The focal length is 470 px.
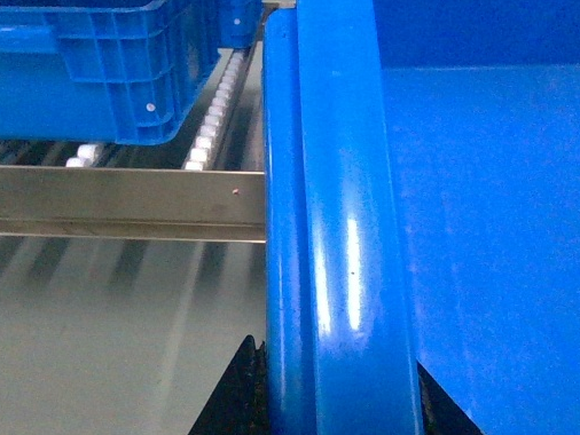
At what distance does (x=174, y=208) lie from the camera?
1.861ft

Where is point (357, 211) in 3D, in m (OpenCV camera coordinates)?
(0.011, -0.001, 0.079)

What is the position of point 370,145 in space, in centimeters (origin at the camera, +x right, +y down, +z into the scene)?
(1.4, -1.3, 8.3)

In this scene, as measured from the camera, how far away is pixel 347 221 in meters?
0.078

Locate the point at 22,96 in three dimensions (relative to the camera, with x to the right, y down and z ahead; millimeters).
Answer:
(-327, -148, 569)

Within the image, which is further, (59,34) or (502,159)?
(59,34)

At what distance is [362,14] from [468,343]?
0.577 feet

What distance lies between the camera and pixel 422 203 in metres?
0.252

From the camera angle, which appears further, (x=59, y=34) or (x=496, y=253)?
(x=59, y=34)

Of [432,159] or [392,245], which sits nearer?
[392,245]

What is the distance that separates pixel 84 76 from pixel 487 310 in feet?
1.691

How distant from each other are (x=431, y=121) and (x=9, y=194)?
1.633ft

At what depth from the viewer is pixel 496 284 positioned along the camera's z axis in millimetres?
239

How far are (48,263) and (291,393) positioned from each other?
937mm

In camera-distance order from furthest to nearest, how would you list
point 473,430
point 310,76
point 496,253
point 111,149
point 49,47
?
point 111,149 → point 49,47 → point 496,253 → point 310,76 → point 473,430

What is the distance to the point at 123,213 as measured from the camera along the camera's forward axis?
1.876 feet

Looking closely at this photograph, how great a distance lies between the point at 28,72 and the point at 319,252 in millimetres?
593

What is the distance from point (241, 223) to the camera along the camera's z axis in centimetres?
58.0

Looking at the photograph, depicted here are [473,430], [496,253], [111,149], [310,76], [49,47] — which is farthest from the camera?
[111,149]

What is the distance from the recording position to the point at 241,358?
8.3 cm

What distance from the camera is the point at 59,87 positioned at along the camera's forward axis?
0.563 meters

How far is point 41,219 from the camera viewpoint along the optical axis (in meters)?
0.577

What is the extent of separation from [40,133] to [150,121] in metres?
0.149
